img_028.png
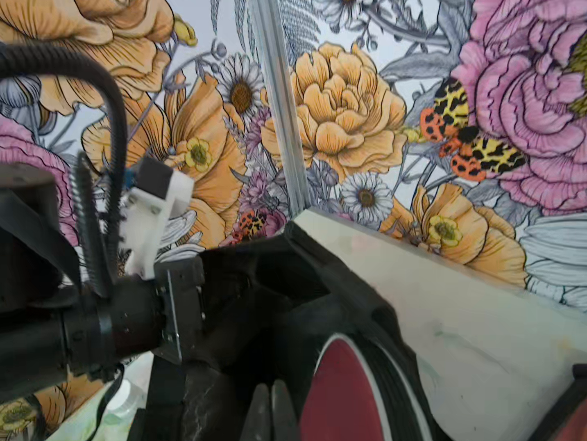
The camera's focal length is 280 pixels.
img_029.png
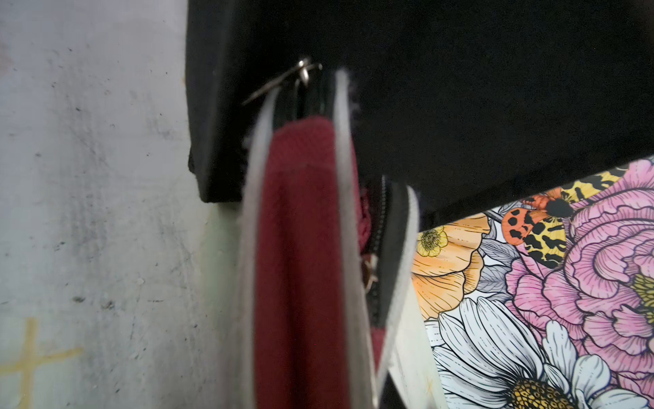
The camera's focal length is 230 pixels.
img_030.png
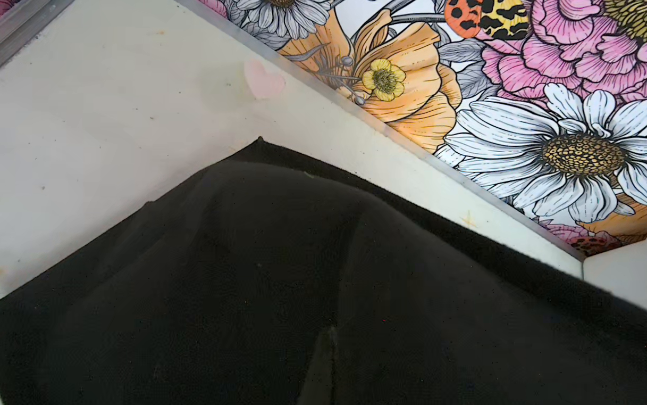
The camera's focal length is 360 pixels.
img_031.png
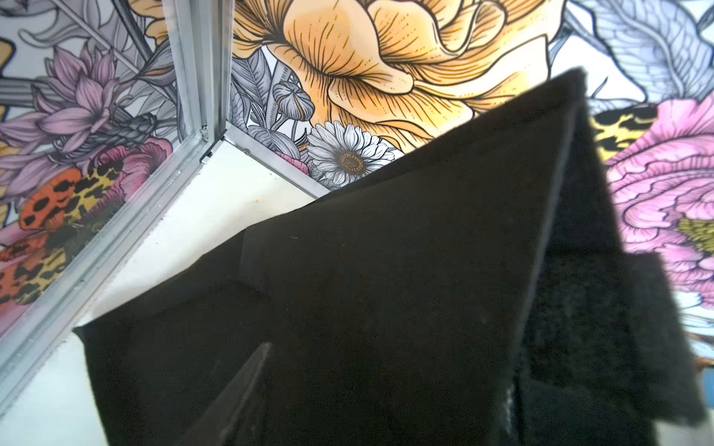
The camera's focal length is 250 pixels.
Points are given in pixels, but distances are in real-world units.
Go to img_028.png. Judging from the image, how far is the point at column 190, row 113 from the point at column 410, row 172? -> 0.412 meters.
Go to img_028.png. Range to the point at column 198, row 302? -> 0.181 meters.
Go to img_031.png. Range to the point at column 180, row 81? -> 0.269 meters.
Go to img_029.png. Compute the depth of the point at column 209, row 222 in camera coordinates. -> 0.152 meters.
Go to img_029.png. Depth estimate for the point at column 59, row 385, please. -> 0.088 meters.
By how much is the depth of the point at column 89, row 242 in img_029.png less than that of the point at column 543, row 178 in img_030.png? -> 0.423 meters.
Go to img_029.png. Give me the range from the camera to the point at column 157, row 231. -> 0.128 meters.
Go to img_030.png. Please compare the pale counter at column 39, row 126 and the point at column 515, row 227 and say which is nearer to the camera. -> The pale counter at column 39, row 126.
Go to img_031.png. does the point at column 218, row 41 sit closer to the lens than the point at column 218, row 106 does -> Yes.
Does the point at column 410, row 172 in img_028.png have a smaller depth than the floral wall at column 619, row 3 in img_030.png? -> No.
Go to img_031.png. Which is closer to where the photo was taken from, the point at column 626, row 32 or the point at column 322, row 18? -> The point at column 626, row 32.
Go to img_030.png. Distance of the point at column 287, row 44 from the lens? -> 0.446 meters.
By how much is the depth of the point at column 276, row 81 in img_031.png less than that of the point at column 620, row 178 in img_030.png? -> 0.204 meters.
